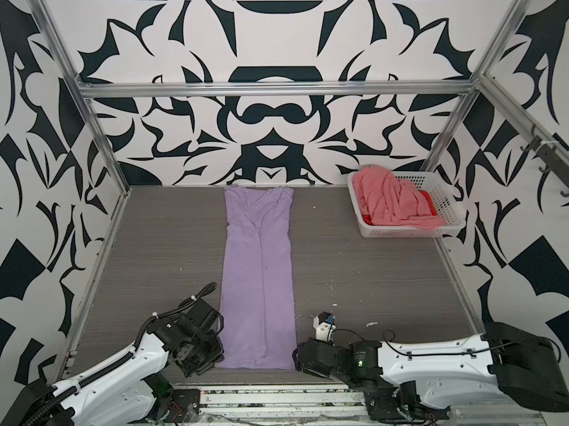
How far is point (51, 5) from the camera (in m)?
0.799
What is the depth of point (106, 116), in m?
1.052
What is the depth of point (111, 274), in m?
1.036
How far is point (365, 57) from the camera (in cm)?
90.1
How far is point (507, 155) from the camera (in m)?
0.836
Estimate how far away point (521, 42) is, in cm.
79.8
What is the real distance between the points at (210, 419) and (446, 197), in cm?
101.1
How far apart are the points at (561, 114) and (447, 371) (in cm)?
66.0
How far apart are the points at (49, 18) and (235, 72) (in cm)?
49.7
